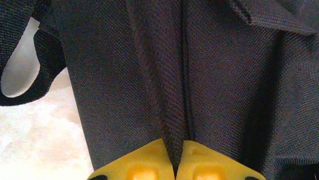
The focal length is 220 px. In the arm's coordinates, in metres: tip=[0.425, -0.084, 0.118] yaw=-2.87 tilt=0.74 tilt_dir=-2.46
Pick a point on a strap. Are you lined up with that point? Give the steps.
Strap: pixel (49, 55)
Spot straight below the gripper: (132, 124)
Error right in the image ≈ -0.031 m
Error up in the image ≈ 0.038 m
Image right, in the arm's axes = (cos(yaw), sin(yaw)) = (cos(-2.87), sin(-2.87)) = (-0.963, -0.268)
Image up, in the arm's axes = (-sin(yaw), cos(yaw)) = (0.268, -0.963)
Move = error right × image right + error up × image up = -0.031 × (-0.963, -0.268) + 0.038 × (0.268, -0.963) = (0.040, -0.028) m
New position = tip + move = (0.425, -0.084) + (0.040, -0.028) = (0.465, -0.112) m
Length of the move = √(0.040² + (-0.028)²) = 0.049 m
Lined up (within 0.02 m)? 0.049 ≥ 0.02, so no
